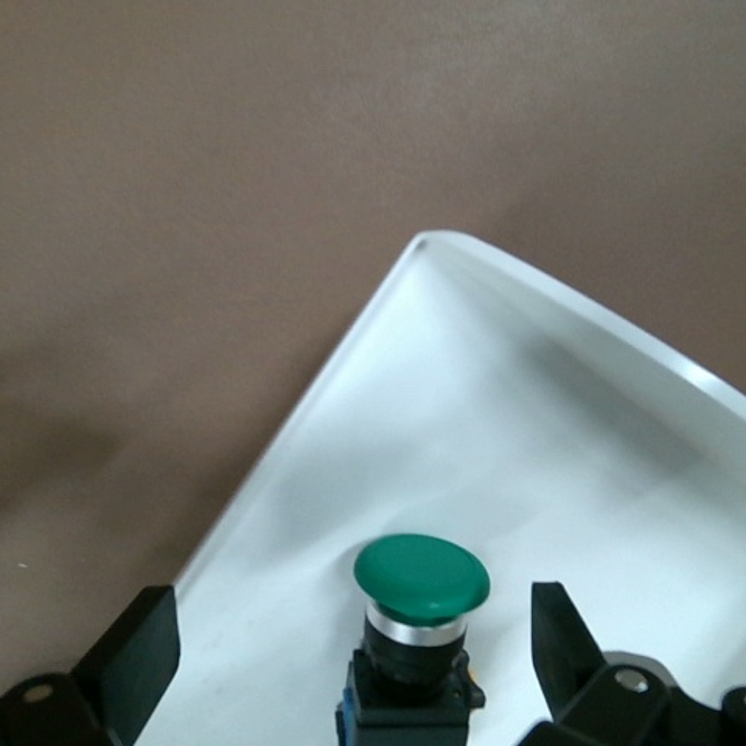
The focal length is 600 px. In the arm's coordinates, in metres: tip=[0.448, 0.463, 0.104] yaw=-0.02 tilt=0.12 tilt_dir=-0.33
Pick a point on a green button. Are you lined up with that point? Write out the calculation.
Green button: at (423, 577)
Where the gripper would land: (350, 561)
Gap right in the image ≈ 0.018 m
Gap up in the image ≈ 0.006 m, after correcting for the viewing angle (in raw pixels, the point is below the landing spot)
Image right, in the arm's axes = (cos(yaw), sin(yaw)) = (cos(-0.02), sin(-0.02)) = (1.000, -0.020)
Image up, in the arm's axes = (-sin(yaw), cos(yaw)) = (0.020, 1.000)
Move = gap right × image right + gap up × image up = 0.018 × (1.000, -0.020) + 0.006 × (0.020, 1.000) = (0.018, 0.006) m
Target = tip + move = (0.448, 0.463) + (0.018, 0.006) = (0.466, 0.469) m
Length of the move = √(0.018² + 0.006²) = 0.019 m
Lined up (within 0.02 m)? 0.019 < 0.02, so yes
